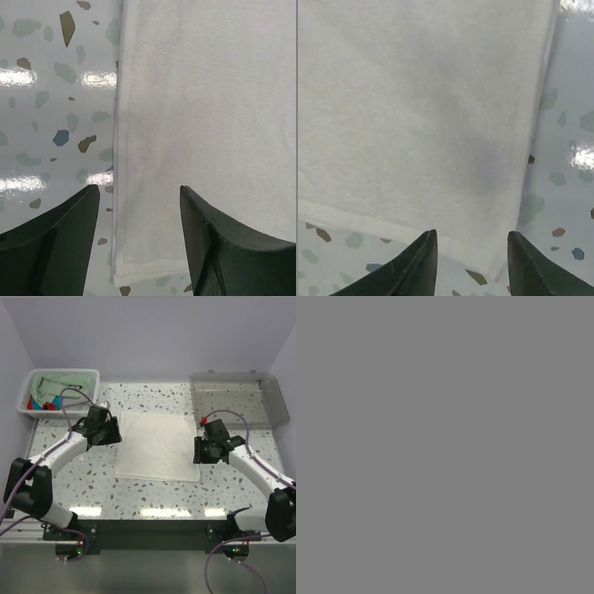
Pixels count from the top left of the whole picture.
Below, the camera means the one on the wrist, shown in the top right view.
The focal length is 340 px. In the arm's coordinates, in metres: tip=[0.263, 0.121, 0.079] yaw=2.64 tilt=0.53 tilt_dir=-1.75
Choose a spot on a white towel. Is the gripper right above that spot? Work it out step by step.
White towel: pixel (363, 98)
Where the gripper would land: (494, 185)
Error right in the picture ≈ -0.080 m
Error up in the picture ≈ 0.053 m
Picture right, in the arm's axes = (cos(yaw), sin(yaw)) = (cos(2.64), sin(2.64)) = (-0.877, 0.481)
Picture up, in the arm's axes = (-sin(yaw), cos(yaw)) = (-0.481, -0.877)
Move = error right × picture right + error up × picture up = -0.080 × (-0.877, 0.481) + 0.053 × (-0.481, -0.877) = (0.045, -0.085) m
New position = tip + move = (0.263, 0.121) + (0.045, -0.085) = (0.308, 0.036) m
Length of the move = √(0.045² + (-0.085)²) = 0.096 m
Lined up (within 0.02 m)? 0.096 ≥ 0.02, so no
